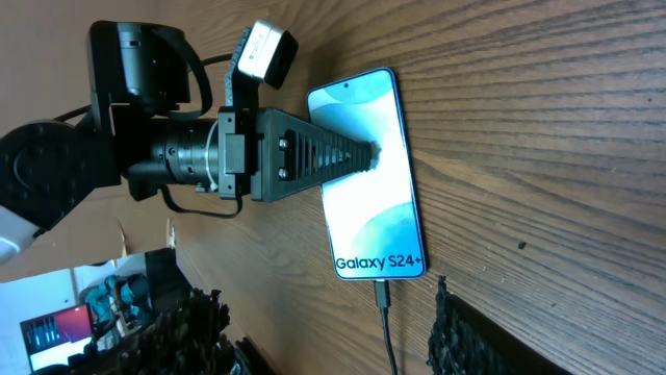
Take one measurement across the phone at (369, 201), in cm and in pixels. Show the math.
Actual span ~ 16.0 cm
Endpoints: (350, 78), (381, 279)
Span in the image = sqrt((381 - 350)**2 + (279 - 78)**2) = 203 px
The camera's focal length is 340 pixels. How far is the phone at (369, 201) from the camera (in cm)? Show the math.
Depth = focal length * actual span / span in the image = 340 * 16.0 / 203 = 26.8 cm
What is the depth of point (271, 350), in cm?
48.5
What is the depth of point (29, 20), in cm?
60.9
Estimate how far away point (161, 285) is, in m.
3.104
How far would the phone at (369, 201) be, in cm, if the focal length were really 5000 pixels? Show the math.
Depth = focal length * actual span / span in the image = 5000 * 16.0 / 203 = 394.1 cm
